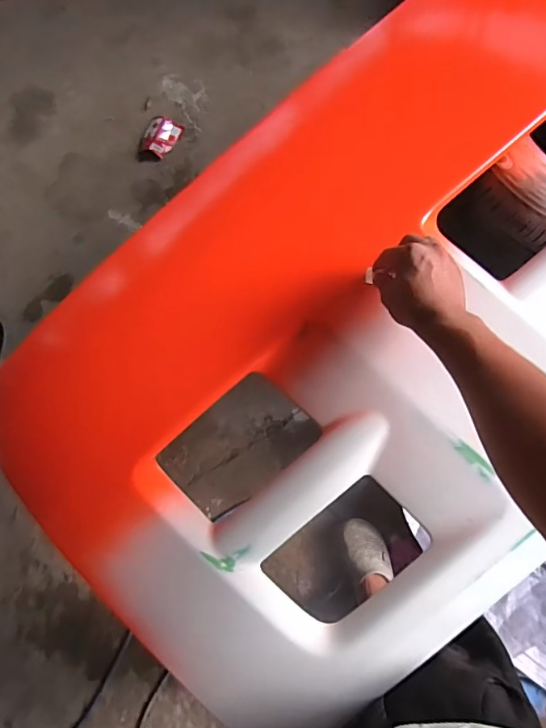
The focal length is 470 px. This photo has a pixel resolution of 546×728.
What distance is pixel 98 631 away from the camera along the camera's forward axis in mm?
1243

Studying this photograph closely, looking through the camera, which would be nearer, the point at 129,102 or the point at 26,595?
the point at 26,595

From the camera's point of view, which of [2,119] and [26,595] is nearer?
[26,595]

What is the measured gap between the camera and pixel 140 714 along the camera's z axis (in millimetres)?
1219

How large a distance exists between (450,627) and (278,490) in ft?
0.795

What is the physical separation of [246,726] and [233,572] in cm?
16.6

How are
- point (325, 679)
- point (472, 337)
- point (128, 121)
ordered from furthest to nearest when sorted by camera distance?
point (128, 121), point (325, 679), point (472, 337)

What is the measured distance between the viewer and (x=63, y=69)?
64.71 inches

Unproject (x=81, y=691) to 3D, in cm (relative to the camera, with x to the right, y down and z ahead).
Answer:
(-50.0, 85.7, 122.9)

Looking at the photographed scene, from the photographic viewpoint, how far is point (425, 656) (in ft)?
1.721

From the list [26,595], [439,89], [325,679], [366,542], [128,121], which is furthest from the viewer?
[128,121]

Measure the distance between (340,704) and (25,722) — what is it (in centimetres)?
118.8

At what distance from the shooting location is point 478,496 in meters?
0.523

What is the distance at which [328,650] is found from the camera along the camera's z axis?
0.527 m

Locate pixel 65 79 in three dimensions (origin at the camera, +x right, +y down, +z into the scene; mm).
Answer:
(-720, -986, 1628)

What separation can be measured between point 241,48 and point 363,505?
149.3 centimetres

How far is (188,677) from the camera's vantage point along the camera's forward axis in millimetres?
564

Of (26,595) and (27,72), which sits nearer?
(26,595)

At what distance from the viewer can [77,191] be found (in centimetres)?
150.6

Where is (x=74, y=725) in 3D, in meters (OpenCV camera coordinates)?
(-0.511, 0.933, 1.211)

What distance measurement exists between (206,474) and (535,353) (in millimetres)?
962

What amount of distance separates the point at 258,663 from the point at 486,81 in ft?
3.647

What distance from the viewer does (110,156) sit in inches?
59.41
